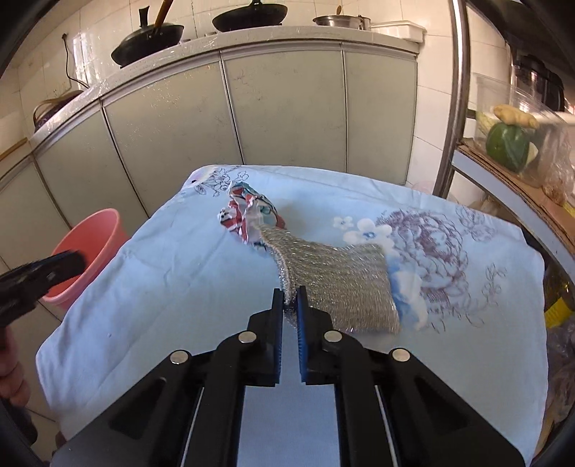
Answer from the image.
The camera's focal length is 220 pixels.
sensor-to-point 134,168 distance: 23 in.
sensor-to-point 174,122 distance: 21 in.
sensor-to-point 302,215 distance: 10 in.
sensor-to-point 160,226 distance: 10 in.
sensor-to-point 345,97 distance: 26 in.
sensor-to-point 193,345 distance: 6 in.
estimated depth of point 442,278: 7 in.
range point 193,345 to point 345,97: 32 in.
